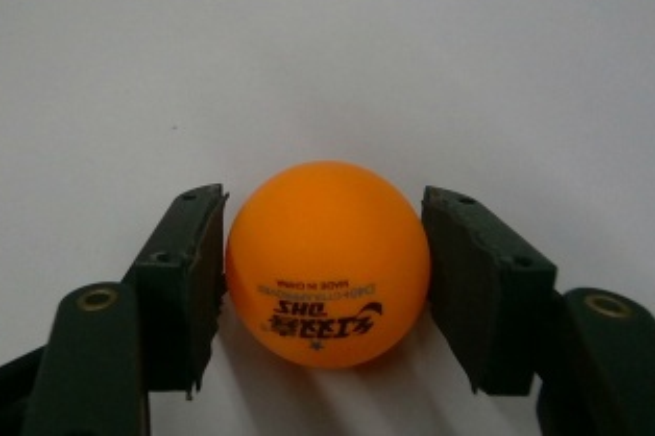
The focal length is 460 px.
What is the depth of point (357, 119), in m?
0.13
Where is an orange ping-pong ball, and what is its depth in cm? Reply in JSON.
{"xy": [326, 259], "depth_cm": 6.3}
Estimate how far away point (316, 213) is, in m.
0.07
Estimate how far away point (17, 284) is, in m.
0.11
